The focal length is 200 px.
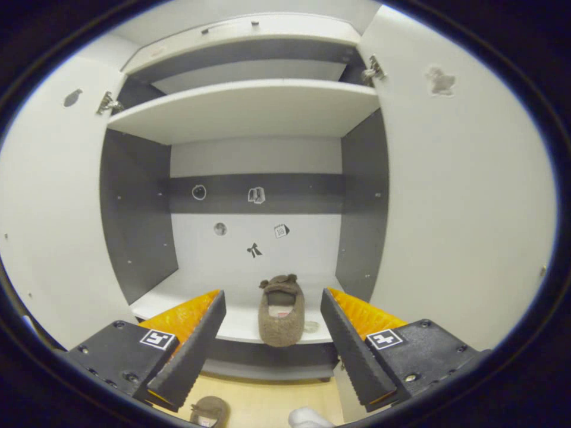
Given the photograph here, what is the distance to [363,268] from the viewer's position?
342mm

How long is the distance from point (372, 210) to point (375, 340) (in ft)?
0.95

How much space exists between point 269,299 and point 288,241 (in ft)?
0.78

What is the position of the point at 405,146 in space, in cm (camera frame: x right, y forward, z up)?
(15.1, 18.8, 9.5)

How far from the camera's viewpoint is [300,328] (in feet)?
0.81

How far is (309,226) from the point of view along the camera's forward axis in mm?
526

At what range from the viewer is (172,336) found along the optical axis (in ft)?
0.19

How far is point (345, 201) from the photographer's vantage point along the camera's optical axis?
18.82 inches

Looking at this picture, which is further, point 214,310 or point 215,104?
point 215,104

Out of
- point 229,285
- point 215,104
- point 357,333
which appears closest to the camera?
point 357,333

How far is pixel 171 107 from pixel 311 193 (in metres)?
0.42

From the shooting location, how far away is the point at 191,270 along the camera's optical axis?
0.52 metres

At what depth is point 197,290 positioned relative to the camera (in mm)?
415

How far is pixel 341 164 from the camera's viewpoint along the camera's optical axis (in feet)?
1.66

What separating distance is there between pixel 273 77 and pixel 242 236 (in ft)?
1.69

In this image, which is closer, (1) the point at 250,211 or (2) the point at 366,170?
(2) the point at 366,170

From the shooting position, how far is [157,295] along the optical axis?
1.138ft

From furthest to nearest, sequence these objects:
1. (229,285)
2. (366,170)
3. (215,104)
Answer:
(229,285)
(366,170)
(215,104)

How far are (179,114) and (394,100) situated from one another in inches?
14.01

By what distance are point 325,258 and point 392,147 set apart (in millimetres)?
402

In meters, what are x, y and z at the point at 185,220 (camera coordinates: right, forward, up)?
(-0.290, 0.501, -0.022)

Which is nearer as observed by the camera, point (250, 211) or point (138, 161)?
point (138, 161)

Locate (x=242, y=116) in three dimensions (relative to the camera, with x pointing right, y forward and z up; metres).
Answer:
(-0.080, 0.324, 0.221)
